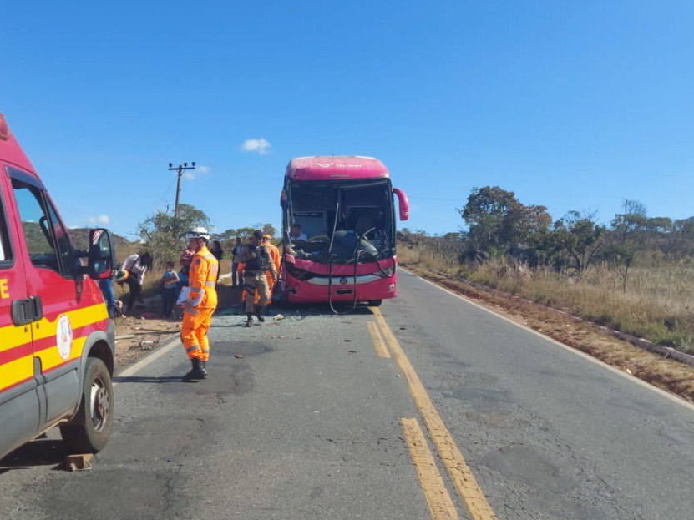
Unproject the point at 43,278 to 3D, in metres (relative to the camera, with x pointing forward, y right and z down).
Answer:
(3.72, -1.95, 0.12)

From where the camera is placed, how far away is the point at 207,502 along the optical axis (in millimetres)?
3737

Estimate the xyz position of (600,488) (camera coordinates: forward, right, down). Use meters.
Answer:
(4.44, 1.77, 1.61)

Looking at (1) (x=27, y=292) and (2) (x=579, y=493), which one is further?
(2) (x=579, y=493)

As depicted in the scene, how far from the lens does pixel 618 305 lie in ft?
46.6

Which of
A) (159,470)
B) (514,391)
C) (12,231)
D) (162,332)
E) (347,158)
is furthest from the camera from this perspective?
(347,158)

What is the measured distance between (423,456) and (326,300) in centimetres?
854

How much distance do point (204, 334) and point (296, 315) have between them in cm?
619

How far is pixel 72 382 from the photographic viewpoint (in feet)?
13.1

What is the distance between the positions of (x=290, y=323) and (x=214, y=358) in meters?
3.57

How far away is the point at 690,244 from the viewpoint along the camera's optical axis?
115 feet

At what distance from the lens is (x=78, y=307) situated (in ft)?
14.0

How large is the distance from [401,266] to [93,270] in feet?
116

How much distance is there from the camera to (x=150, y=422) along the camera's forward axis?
17.2 ft

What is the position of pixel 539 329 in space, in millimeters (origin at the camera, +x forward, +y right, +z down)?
(12905, 3962, 1433)

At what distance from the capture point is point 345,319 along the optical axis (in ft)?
41.0

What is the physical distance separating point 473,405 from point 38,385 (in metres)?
4.29

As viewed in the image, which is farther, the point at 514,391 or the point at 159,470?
the point at 514,391

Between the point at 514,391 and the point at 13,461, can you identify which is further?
the point at 514,391

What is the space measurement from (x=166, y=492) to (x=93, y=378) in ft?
3.82

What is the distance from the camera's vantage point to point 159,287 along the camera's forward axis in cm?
1705

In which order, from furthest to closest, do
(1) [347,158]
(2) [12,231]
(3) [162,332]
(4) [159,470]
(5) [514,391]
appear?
1. (1) [347,158]
2. (3) [162,332]
3. (5) [514,391]
4. (4) [159,470]
5. (2) [12,231]

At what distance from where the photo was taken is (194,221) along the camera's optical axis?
30135 millimetres
